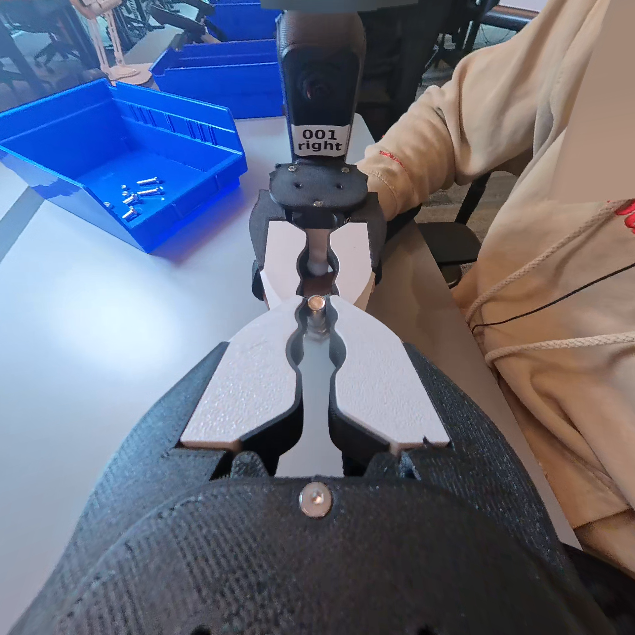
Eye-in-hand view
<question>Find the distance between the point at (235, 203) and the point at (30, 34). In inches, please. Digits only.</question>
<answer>202.5</answer>
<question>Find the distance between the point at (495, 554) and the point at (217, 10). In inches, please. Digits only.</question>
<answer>58.7</answer>
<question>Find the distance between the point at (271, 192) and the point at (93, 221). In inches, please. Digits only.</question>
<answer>13.0</answer>
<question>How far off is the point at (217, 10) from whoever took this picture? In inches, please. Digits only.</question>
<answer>37.2</answer>
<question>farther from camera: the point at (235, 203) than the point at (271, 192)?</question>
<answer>Yes</answer>
